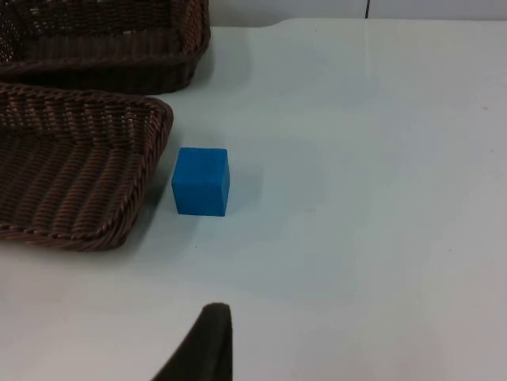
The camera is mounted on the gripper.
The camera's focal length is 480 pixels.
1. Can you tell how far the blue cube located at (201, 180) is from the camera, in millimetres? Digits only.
461
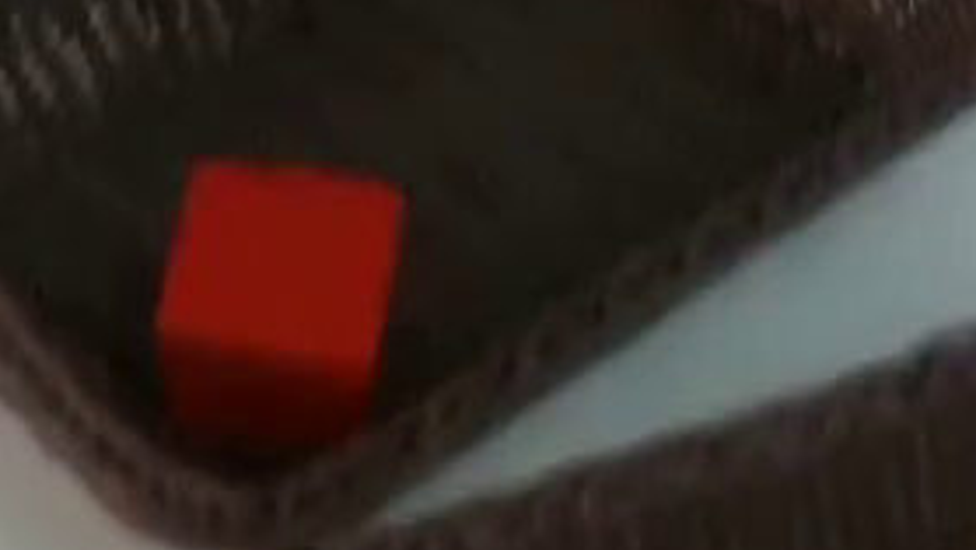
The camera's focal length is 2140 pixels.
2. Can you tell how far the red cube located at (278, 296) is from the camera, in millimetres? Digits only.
479
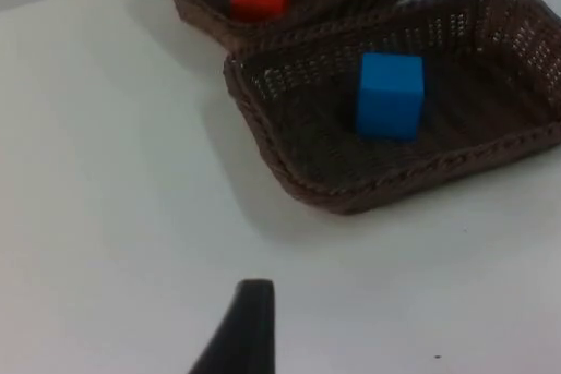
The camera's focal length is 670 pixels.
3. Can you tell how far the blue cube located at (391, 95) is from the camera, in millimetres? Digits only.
527
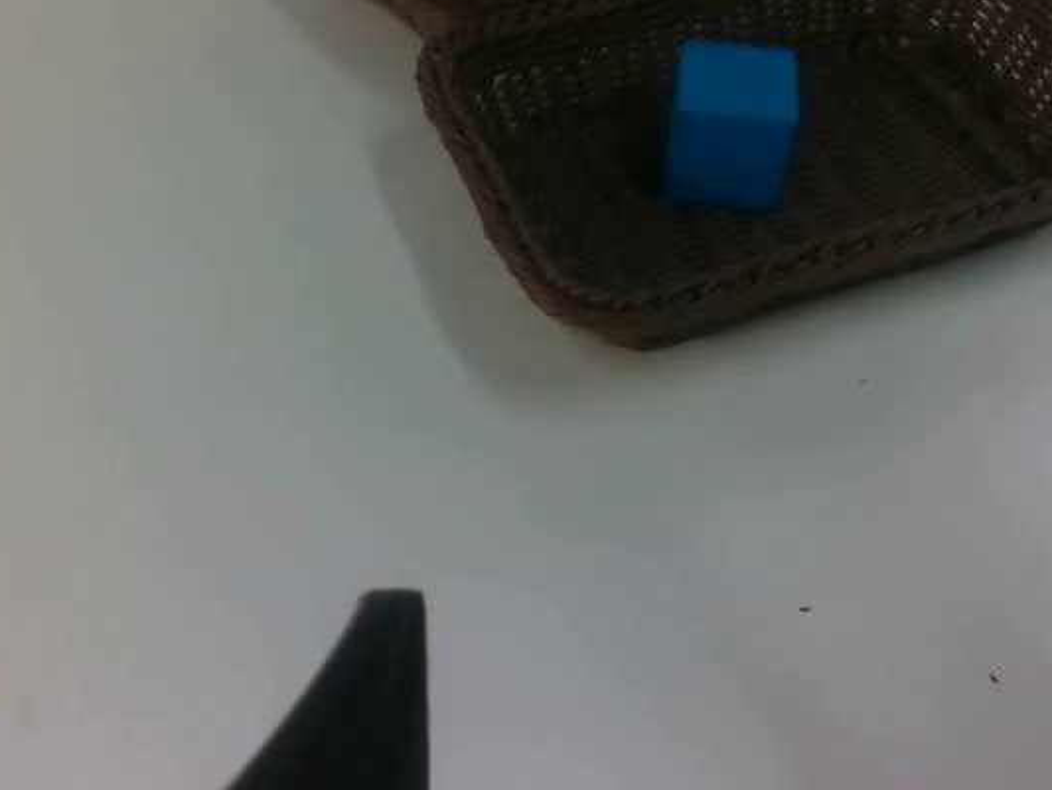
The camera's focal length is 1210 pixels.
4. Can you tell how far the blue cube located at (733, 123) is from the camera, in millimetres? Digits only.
503
